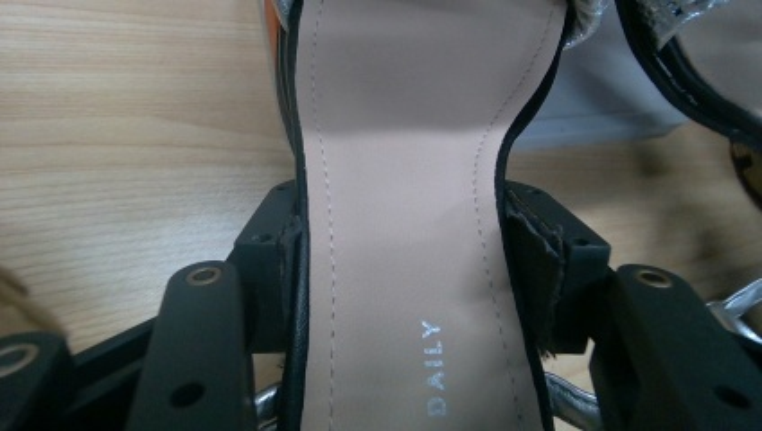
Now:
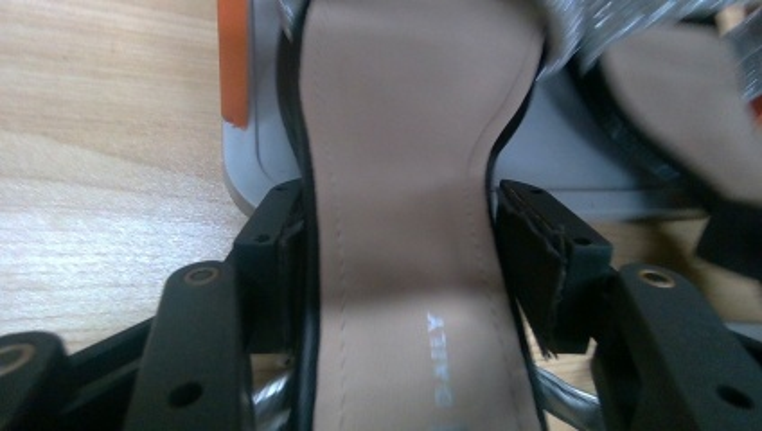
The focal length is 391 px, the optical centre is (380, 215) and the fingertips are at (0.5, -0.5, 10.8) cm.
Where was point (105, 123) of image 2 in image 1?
[195, 104]
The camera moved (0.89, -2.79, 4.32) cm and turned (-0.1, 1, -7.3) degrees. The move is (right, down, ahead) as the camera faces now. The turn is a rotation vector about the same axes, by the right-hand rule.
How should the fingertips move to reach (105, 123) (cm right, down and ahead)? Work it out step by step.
Match in image 1: (195, 104)
Lens distortion: small
With the camera's turn undone = (195, 104) rotated by (0.1, -1, 7.3) degrees = (202, 79)
Disparity in x = 202 - 105 = 97 px
Pixels from centre = 202 - 380 = -178 px
Depth = (focal length * move right - pixels from centre * move ahead) / disparity = (391 * 0.89 - (-178) * 4.32) / 97 = (347.99 - (-768.96)) / 97 = 1116.95 / 97 = 11.5 cm
Right of the camera = (x - centre x) * depth / focal length = (105 - 380) * 11.5 / 391 = -8.1 cm
Down from the camera = (y - centre y) * depth / focal length = (123 - 215) * 11.5 / 391 = -2.7 cm
From the fingertips = (right, down, depth) - fingertips = (-8.1, -2.7, 11.5) - (0.5, -0.5, 10.8) = (-8.6, -2.2, 0.7) cm
Is that point where the fingertips would close? no
